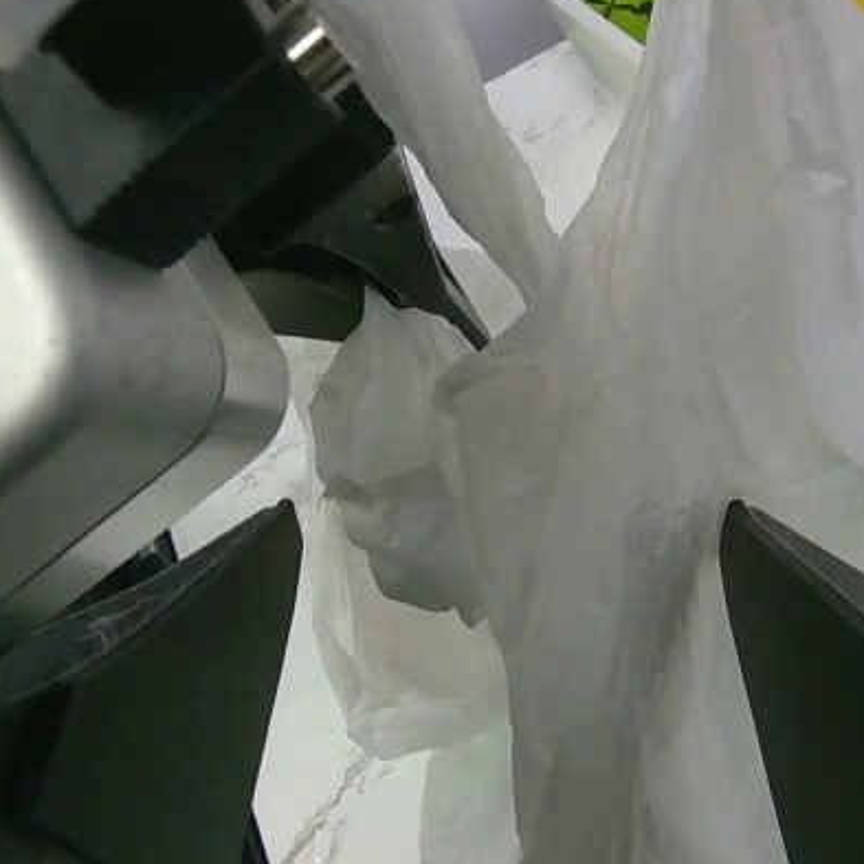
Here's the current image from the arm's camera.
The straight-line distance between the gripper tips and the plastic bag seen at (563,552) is 11 millimetres.
